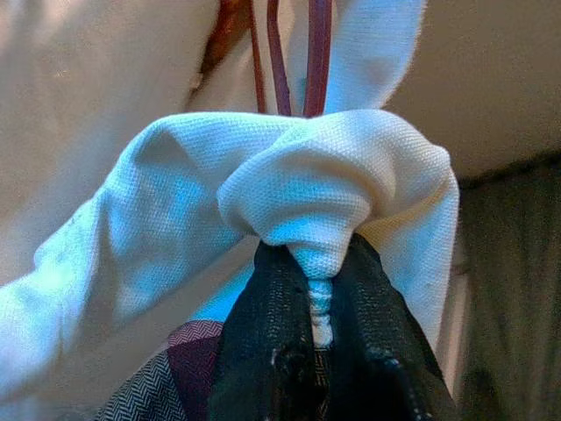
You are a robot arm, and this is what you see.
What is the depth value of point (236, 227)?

Its depth is about 7.9 cm.

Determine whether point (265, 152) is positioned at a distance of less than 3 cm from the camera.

no

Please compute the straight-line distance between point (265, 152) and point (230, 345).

Close to 3.6 cm.

